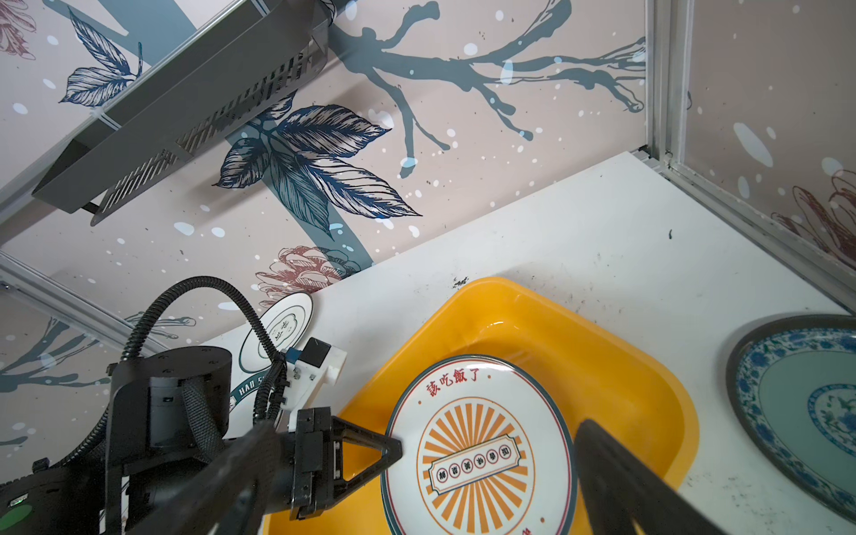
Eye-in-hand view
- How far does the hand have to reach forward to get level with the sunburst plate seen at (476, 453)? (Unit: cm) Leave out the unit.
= 12.2
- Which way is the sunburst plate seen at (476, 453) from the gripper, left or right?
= right
